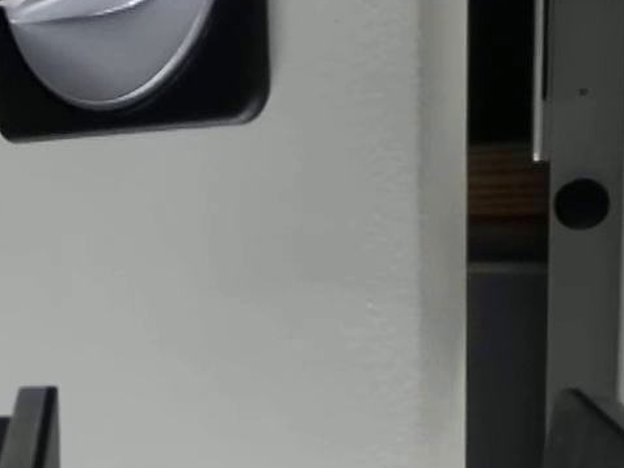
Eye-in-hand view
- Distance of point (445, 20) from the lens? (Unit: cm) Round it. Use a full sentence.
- The camera is separated from point (445, 20) by 17 cm.
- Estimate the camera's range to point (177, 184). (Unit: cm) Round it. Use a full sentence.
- Measured from the camera, point (177, 184) is 19 cm away.
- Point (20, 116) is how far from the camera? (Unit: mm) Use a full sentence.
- The depth of point (20, 116) is 218 mm.
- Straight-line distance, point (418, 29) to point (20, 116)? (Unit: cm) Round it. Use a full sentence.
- A straight line from point (418, 29) to point (20, 116) would be 10 cm long.
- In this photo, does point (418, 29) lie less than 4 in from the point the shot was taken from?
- nope
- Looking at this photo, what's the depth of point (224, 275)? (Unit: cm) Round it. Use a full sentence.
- Measured from the camera, point (224, 275) is 19 cm away.
